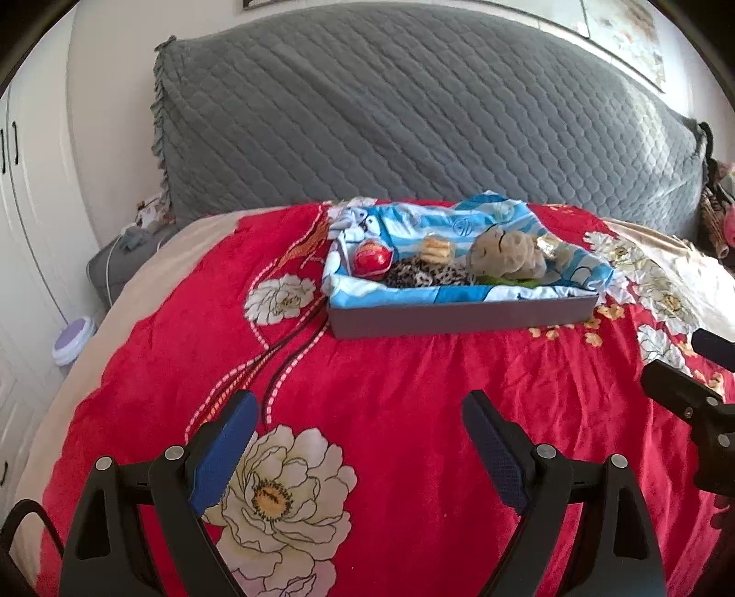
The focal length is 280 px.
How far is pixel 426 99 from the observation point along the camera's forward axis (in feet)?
1.613

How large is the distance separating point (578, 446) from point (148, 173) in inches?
55.91

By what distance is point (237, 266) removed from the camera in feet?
1.202

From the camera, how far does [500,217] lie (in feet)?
1.265

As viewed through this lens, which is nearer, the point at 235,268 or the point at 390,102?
the point at 235,268

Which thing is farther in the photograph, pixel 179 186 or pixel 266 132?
pixel 179 186

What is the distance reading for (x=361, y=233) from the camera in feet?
1.211

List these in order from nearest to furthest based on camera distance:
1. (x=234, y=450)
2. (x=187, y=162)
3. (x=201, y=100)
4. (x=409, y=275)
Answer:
1. (x=234, y=450)
2. (x=409, y=275)
3. (x=201, y=100)
4. (x=187, y=162)

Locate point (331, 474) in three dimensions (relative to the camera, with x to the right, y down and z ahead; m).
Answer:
(-0.022, 0.111, 0.174)

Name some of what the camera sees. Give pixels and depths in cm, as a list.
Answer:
- grey quilted headboard cover (414, 115): 51.4 cm
- red floral blanket (391, 391): 22.6 cm

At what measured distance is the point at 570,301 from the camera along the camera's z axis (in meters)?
0.236

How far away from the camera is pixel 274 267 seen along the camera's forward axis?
0.366m

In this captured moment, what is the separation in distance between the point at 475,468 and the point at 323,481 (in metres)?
0.105

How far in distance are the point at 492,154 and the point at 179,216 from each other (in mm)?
827

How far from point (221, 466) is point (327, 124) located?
0.659 meters

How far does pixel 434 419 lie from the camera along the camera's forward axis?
200 mm

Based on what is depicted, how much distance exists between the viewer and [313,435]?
19.9 centimetres

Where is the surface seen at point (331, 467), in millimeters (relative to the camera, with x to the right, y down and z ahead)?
(-22, 107, 178)
